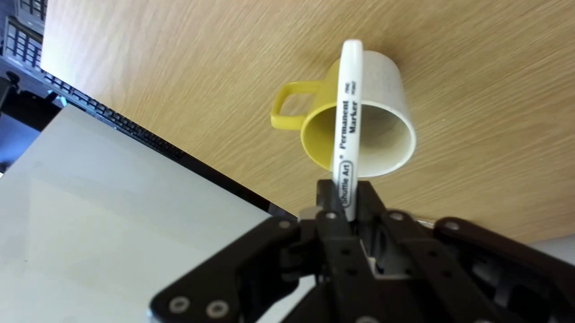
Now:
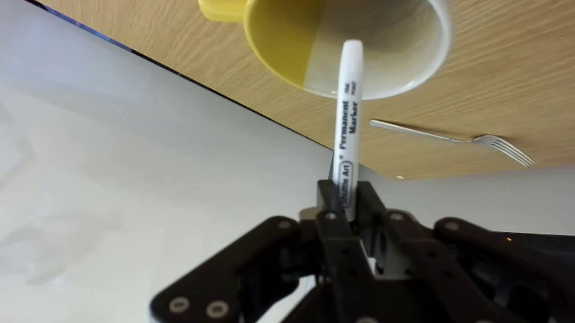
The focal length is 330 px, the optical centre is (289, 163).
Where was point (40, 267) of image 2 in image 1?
out of view
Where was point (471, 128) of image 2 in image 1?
[441, 213]
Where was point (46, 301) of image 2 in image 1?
out of view
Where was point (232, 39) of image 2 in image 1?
[264, 144]
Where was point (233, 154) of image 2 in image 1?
hidden
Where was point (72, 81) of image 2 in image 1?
[114, 176]
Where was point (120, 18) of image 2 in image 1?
[183, 128]
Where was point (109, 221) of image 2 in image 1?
[125, 304]
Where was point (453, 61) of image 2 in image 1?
[420, 161]
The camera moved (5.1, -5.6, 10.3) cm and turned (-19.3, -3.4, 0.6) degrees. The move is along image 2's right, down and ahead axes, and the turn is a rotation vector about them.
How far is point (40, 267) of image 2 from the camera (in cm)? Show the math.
Match in image 1: out of view, so can't triangulate
Depth ~ 52.2 cm
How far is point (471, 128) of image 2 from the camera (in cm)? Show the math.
Match in image 1: (441, 213)
Lens distortion: small
Without the rotation = (441, 213) rotated by (19.3, 3.4, -0.6) degrees = (467, 99)
Disparity in y = 99 - 128 = -29 px
Pixels from centre = 99 - 163 = -64 px
Depth = (focal length * move down - pixels from centre * move ahead) / disparity = (330 * (-5.6) - (-64) * 10.3) / (-29) = (-1848 - (-659.2)) / (-29) = -1188.8 / (-29) = 41.0 cm
